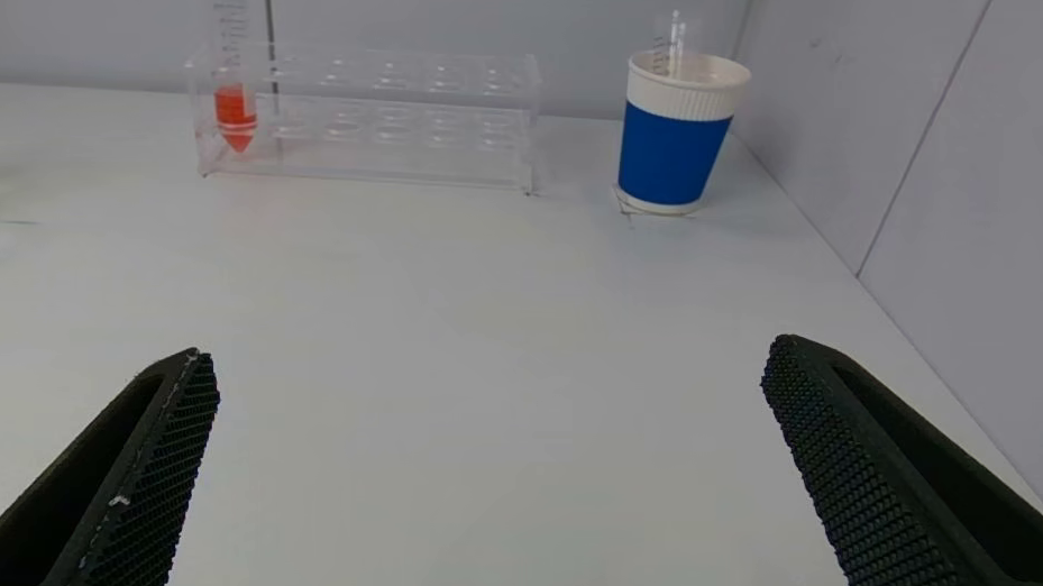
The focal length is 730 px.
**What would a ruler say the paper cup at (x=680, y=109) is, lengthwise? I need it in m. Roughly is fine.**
From one end to the other, the paper cup at (x=680, y=109) is roughly 0.11 m.

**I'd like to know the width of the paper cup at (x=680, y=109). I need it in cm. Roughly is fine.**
The paper cup at (x=680, y=109) is roughly 6 cm across.

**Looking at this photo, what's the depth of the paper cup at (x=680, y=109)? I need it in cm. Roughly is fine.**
The z-distance from the camera to the paper cup at (x=680, y=109) is 45 cm.

